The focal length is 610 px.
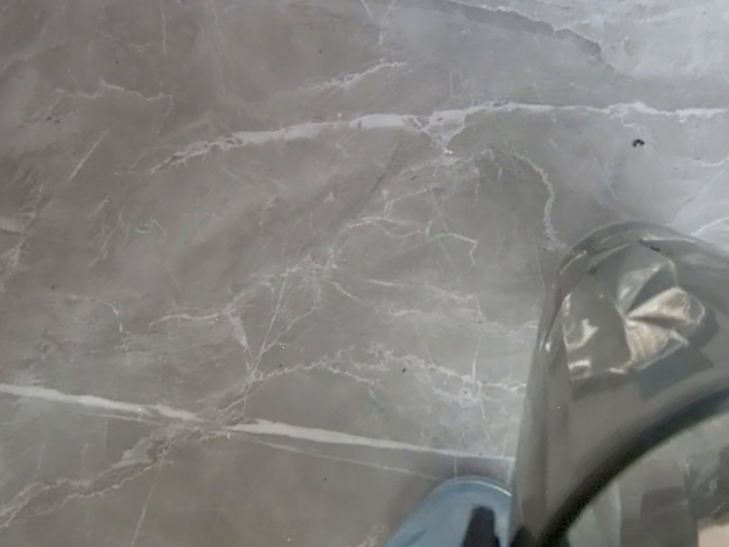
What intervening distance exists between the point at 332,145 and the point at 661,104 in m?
0.140

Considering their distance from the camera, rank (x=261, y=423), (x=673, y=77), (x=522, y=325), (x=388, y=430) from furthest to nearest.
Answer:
(x=261, y=423), (x=388, y=430), (x=522, y=325), (x=673, y=77)

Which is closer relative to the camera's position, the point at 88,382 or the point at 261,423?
the point at 261,423

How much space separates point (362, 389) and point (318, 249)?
5.9 centimetres

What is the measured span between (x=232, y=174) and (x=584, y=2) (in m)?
0.168

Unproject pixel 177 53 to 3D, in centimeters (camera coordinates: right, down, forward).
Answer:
(-8.0, -9.4, 29.6)

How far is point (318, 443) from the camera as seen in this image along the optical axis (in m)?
0.287

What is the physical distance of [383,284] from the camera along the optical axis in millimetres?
269

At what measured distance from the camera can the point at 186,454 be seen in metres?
0.312

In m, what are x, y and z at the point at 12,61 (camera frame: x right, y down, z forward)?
(-0.159, -0.096, 0.328)

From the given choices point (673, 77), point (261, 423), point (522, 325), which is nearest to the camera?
point (673, 77)

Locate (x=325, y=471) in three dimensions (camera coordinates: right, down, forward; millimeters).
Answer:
(-12, 77, 287)

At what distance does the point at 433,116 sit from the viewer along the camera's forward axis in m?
0.254

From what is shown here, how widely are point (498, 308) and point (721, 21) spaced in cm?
14.1

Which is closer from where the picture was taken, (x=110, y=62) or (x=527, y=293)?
(x=527, y=293)

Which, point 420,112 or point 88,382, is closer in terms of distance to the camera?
point 420,112

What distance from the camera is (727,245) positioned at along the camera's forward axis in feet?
0.702

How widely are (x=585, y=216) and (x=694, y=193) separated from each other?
0.145 ft

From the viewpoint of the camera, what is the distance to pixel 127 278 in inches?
12.41

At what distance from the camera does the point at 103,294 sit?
320 mm

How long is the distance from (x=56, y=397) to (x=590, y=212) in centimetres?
25.6

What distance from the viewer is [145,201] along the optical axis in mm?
308

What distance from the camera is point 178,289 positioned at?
306 millimetres
